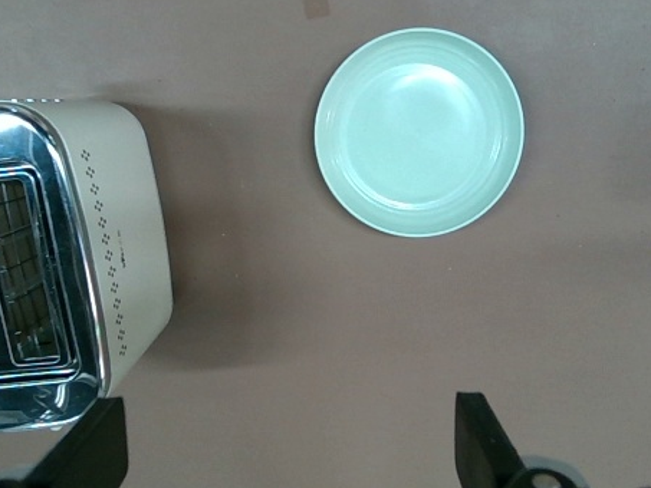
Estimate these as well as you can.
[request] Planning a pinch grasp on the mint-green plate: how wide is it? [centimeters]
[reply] 19.9 cm
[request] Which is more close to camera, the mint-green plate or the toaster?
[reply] The toaster
